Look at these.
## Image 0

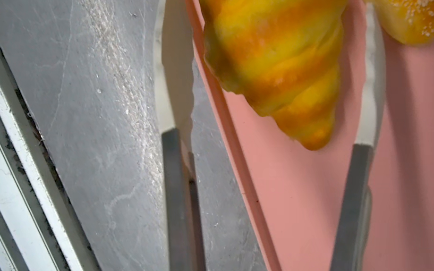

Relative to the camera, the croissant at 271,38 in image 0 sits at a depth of 16.6 cm.
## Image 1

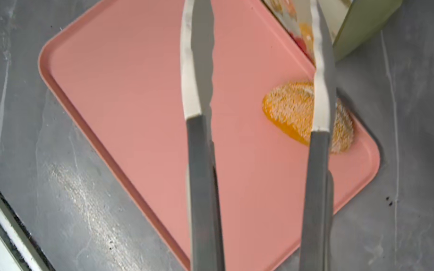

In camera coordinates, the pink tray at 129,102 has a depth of 43.3 cm.
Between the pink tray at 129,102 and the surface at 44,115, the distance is 11.1 cm.
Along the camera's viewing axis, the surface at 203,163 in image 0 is 22.8 cm out.
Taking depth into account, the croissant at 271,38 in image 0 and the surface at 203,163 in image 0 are 9.6 cm apart.
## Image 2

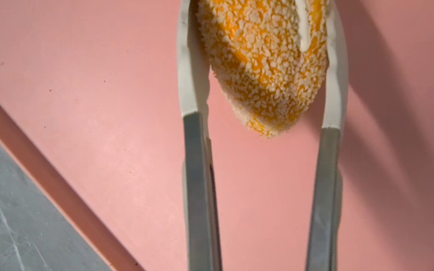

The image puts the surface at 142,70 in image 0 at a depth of 22.8 cm.
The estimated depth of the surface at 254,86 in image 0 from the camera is 18.1 cm.
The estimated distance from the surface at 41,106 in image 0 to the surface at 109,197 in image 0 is 7.3 cm.
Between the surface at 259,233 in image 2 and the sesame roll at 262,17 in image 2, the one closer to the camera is the sesame roll at 262,17 in image 2.
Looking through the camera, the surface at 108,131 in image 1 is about 42.8 cm away.
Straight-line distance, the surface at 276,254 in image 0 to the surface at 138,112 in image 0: 13.6 cm.
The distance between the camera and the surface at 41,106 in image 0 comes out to 24.1 cm.
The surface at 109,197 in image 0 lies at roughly 24.1 cm from the camera.
